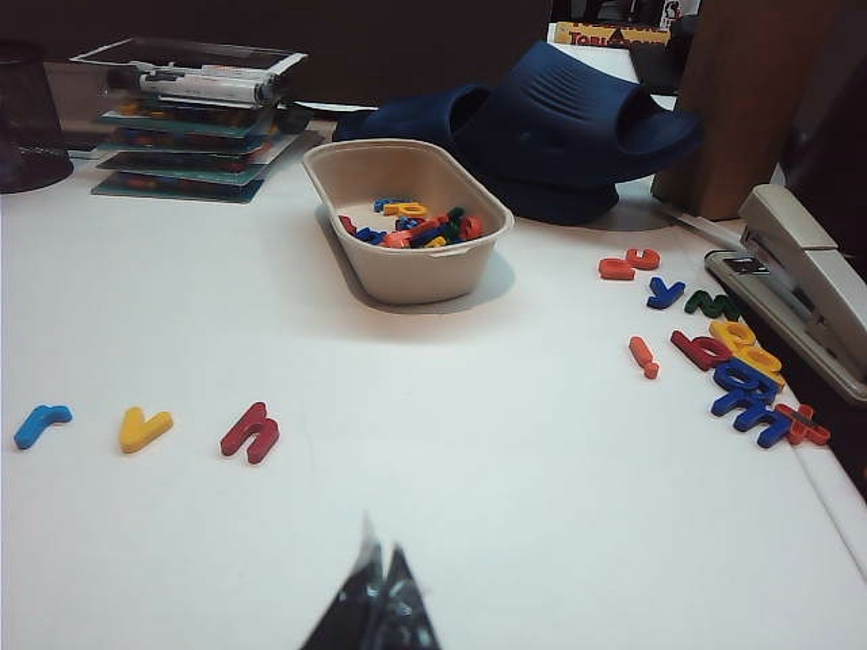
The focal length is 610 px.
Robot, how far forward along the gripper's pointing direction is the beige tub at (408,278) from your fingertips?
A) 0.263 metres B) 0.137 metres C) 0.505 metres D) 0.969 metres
A)
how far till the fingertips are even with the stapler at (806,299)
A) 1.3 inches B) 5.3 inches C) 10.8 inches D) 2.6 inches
C)
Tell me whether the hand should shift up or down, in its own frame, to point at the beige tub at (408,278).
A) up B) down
B)
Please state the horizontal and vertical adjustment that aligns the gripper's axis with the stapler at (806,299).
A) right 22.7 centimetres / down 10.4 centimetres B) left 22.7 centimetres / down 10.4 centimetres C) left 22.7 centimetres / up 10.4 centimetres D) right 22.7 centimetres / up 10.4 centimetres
A)
